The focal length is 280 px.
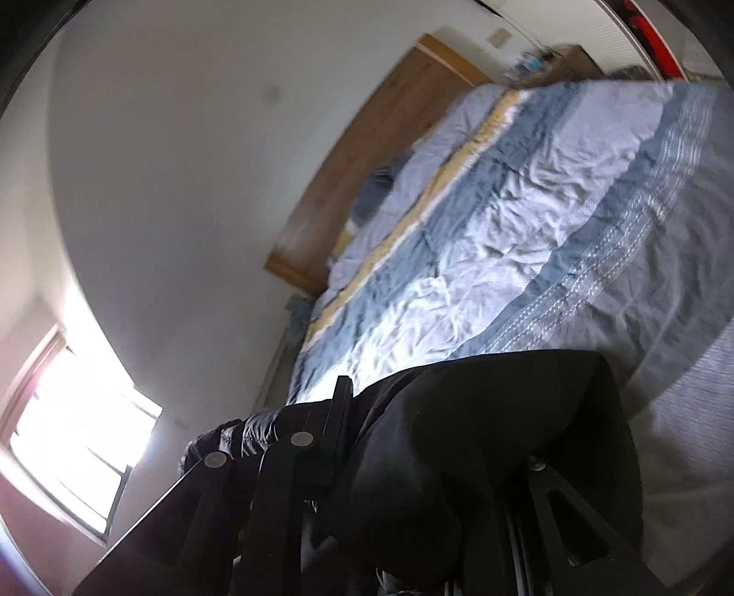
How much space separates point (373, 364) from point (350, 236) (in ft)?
3.485

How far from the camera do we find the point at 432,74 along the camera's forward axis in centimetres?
108.0

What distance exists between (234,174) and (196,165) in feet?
1.135

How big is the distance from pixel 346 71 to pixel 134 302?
1902mm

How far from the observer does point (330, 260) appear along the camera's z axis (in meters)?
1.711

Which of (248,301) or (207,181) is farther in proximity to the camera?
(248,301)

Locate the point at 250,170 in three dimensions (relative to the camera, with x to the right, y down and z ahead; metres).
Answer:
(-0.772, -0.894, 1.501)

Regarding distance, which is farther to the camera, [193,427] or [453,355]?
[193,427]

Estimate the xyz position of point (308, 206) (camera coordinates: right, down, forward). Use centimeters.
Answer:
(-39.5, -63.8, 160.0)

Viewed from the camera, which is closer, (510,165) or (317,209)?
(510,165)

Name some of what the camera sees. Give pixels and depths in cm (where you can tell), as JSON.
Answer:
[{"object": "bright window", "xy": [69, 436]}, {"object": "striped bed cover", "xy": [528, 220], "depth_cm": 41.2}]

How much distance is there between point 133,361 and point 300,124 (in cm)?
169.6

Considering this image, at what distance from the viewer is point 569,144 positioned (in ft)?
1.247

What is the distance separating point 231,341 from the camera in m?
1.793

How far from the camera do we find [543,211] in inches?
15.13

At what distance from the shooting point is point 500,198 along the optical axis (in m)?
0.534

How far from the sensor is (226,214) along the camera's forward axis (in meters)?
1.677

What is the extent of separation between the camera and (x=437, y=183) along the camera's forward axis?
102.0 cm
